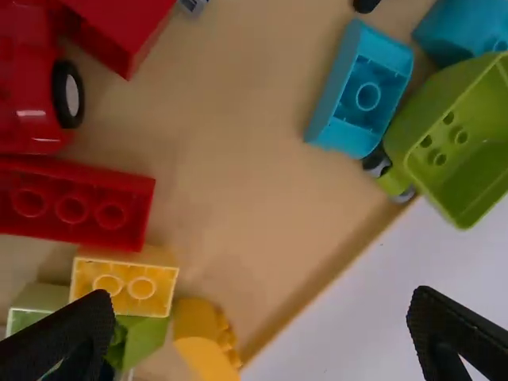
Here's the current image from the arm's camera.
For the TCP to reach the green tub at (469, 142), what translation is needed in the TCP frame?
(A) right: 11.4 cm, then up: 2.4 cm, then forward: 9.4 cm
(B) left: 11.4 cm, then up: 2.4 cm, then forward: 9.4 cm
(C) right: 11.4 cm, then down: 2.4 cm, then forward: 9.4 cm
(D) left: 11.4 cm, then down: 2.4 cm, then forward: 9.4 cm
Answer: A
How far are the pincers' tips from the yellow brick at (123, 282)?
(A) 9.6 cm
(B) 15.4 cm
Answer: A
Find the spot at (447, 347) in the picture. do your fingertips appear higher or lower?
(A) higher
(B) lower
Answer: A
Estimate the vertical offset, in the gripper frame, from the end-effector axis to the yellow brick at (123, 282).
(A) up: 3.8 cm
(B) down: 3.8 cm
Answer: B
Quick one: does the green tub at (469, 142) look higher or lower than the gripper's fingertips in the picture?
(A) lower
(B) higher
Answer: B
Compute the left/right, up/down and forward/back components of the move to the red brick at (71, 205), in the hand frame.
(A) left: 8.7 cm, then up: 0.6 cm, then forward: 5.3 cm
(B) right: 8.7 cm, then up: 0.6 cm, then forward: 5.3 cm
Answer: A
